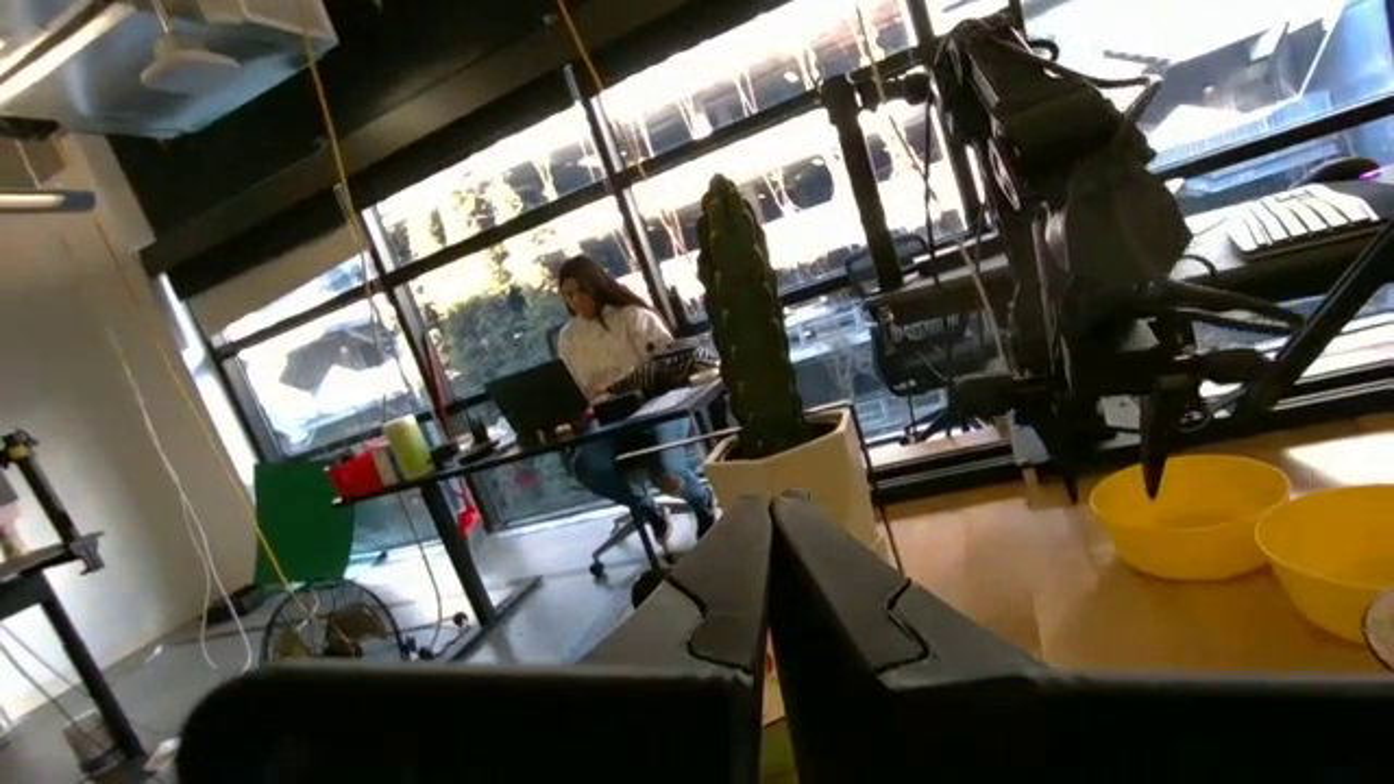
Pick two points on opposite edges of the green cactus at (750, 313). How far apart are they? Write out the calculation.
Physical size ≈ 5.9 cm
Opposite edges: (713, 322), (781, 306)
Size in pixels = √((781 − 713)² + (322 − 306)²) = 70 px
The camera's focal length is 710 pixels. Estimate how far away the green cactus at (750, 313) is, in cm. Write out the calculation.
Distance = focal length × physical size / size in pixels = 710 × 5.9 / 70 = 59.8 cm
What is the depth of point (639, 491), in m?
2.962
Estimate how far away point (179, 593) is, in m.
3.833
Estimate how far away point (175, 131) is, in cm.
355.6
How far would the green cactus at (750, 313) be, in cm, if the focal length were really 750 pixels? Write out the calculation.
Distance = focal length × physical size / size in pixels = 750 × 5.9 / 70 = 63.2 cm
